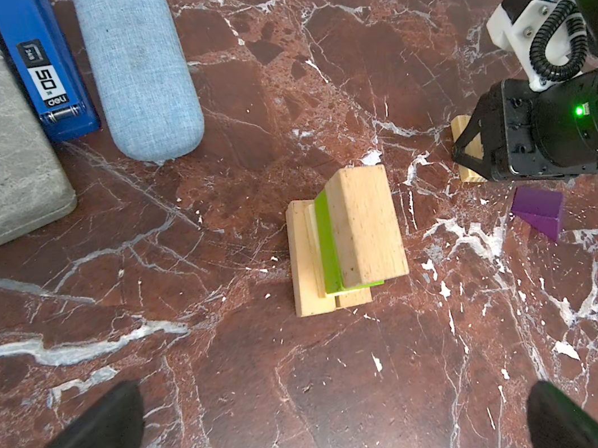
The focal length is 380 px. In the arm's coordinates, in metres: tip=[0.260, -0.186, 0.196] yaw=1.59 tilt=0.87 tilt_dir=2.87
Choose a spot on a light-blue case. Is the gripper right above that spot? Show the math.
Light-blue case: at (136, 57)
Going straight down, the gripper lands at: (246, 366)
Offset right in the picture ~ -0.091 m
Offset up in the picture ~ 0.186 m
Picture right, in the arm's axes = (cos(yaw), sin(yaw)) = (cos(1.59), sin(1.59)) = (-0.019, 1.000)
Picture up, in the arm's axes = (-sin(yaw), cos(yaw)) = (-1.000, -0.019)
Move = offset right * picture right + offset up * picture up = -0.091 * (-0.019, 1.000) + 0.186 * (-1.000, -0.019) = (-0.184, -0.095) m
Goal = tip + move = (0.260, -0.186) + (-0.184, -0.095) = (0.076, -0.281) m
Length of the move = sqrt((-0.184)**2 + (-0.095)**2) = 0.207 m
Lined up (within 0.02 m)? 0.207 >= 0.02, so no
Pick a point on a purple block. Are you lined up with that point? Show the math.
Purple block: at (539, 209)
Going straight down, the gripper lands at: (246, 366)
Offset right in the picture ~ 0.263 m
Offset up in the picture ~ 0.123 m
Picture right, in the arm's axes = (cos(yaw), sin(yaw)) = (cos(1.59), sin(1.59)) = (-0.019, 1.000)
Picture up, in the arm's axes = (-sin(yaw), cos(yaw)) = (-1.000, -0.019)
Move = offset right * picture right + offset up * picture up = 0.263 * (-0.019, 1.000) + 0.123 * (-1.000, -0.019) = (-0.128, 0.261) m
Goal = tip + move = (0.260, -0.186) + (-0.128, 0.261) = (0.132, 0.075) m
Length of the move = sqrt((-0.128)**2 + 0.261**2) = 0.291 m
Lined up (within 0.02 m)? 0.291 >= 0.02, so no
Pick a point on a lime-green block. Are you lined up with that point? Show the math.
Lime-green block: at (327, 250)
Going straight down, the gripper lands at: (246, 366)
Offset right in the picture ~ 0.038 m
Offset up in the picture ~ 0.064 m
Picture right, in the arm's axes = (cos(yaw), sin(yaw)) = (cos(1.59), sin(1.59)) = (-0.019, 1.000)
Picture up, in the arm's axes = (-sin(yaw), cos(yaw)) = (-1.000, -0.019)
Move = offset right * picture right + offset up * picture up = 0.038 * (-0.019, 1.000) + 0.064 * (-1.000, -0.019) = (-0.065, 0.037) m
Goal = tip + move = (0.260, -0.186) + (-0.065, 0.037) = (0.195, -0.149) m
Length of the move = sqrt((-0.065)**2 + 0.037**2) = 0.075 m
Lined up (within 0.02 m)? 0.075 >= 0.02, so no
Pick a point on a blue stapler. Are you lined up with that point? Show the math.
Blue stapler: at (34, 51)
Going straight down, the gripper lands at: (246, 366)
Offset right in the picture ~ -0.148 m
Offset up in the picture ~ 0.174 m
Picture right, in the arm's axes = (cos(yaw), sin(yaw)) = (cos(1.59), sin(1.59)) = (-0.019, 1.000)
Picture up, in the arm's axes = (-sin(yaw), cos(yaw)) = (-1.000, -0.019)
Move = offset right * picture right + offset up * picture up = -0.148 * (-0.019, 1.000) + 0.174 * (-1.000, -0.019) = (-0.171, -0.151) m
Goal = tip + move = (0.260, -0.186) + (-0.171, -0.151) = (0.089, -0.337) m
Length of the move = sqrt((-0.171)**2 + (-0.151)**2) = 0.228 m
Lined up (within 0.02 m)? 0.228 >= 0.02, so no
